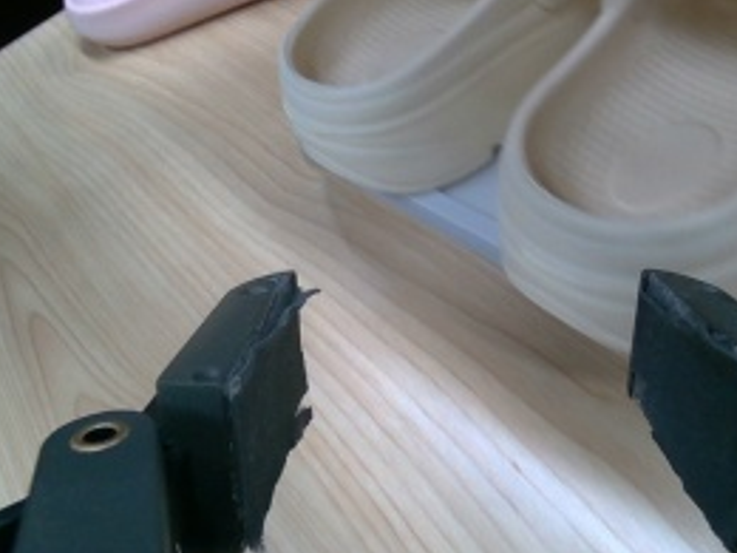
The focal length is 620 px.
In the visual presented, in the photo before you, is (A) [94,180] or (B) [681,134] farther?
(A) [94,180]

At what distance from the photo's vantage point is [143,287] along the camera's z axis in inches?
10.65

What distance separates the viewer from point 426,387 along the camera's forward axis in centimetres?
20.2

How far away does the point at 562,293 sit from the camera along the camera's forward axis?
6.22 inches

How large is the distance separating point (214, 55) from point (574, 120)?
0.25m

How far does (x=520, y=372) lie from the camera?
194mm

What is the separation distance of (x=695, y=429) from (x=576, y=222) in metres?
0.07

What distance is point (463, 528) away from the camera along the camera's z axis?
0.566 ft

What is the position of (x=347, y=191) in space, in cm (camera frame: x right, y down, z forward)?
(-0.9, -3.6, 26.7)

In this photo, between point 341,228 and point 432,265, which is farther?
point 341,228

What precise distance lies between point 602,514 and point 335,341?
0.345 ft

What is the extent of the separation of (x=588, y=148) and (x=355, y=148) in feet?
0.26

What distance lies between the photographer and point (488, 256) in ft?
0.72

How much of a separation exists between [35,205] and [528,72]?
0.843 feet

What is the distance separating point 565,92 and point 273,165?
0.507 ft

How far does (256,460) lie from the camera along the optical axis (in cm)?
7.7

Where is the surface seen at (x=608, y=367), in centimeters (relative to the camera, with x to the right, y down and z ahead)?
(7.5, 2.8, 18.6)

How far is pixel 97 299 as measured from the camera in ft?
0.90

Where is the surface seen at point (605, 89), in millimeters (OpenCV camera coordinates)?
(72, -57, 183)

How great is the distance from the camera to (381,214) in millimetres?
253

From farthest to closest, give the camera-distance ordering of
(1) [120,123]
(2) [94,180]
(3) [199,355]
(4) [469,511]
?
1. (1) [120,123]
2. (2) [94,180]
3. (4) [469,511]
4. (3) [199,355]

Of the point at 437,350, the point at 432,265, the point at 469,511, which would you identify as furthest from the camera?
the point at 432,265
